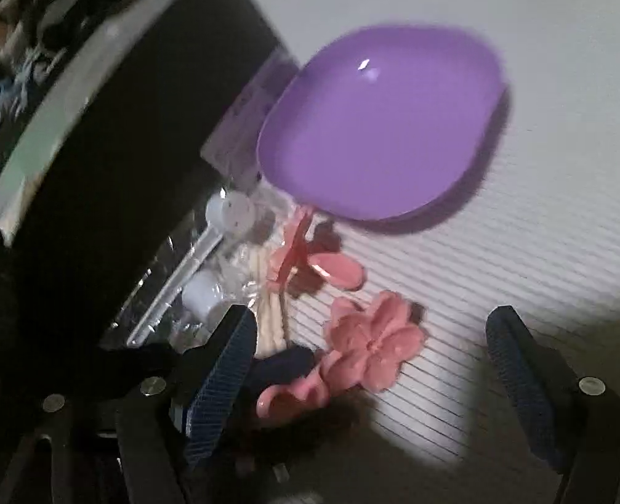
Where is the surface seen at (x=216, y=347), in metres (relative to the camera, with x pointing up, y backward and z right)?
(-0.025, -0.094, -0.025)

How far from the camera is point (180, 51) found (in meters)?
0.158

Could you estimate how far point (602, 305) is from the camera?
0.115 meters

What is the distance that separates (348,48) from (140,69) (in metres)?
0.132

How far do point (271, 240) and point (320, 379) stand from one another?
8.5cm

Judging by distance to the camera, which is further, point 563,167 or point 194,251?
point 194,251

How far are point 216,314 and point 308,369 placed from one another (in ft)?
0.170

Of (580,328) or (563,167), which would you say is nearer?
(580,328)

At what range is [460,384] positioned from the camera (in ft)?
0.445

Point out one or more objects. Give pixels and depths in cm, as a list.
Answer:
- flat flower [372,338]: 14.8 cm
- black box [132,142]: 16.1 cm

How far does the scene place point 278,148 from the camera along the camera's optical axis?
0.694ft

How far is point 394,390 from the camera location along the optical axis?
148mm

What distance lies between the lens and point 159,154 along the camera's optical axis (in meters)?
0.175

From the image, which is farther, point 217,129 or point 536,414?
point 217,129

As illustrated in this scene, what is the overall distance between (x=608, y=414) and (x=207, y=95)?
20.5 centimetres

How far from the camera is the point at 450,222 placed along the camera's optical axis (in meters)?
0.161

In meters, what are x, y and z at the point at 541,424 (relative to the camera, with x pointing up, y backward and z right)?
(-0.039, -0.064, 0.047)

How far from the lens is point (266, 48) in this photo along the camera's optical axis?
0.193 m
